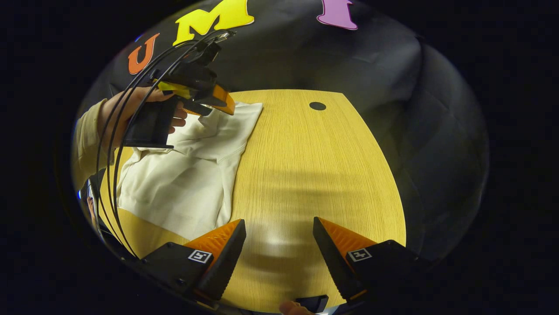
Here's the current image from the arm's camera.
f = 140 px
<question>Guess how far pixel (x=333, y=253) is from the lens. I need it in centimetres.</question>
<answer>7.7</answer>
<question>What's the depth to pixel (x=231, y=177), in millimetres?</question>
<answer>249</answer>
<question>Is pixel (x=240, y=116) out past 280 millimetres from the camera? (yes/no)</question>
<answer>yes</answer>
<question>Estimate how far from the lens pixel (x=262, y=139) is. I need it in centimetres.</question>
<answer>32.8</answer>
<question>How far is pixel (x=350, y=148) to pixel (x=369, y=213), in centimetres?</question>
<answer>17.8</answer>
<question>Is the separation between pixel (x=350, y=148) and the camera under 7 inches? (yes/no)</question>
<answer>no</answer>
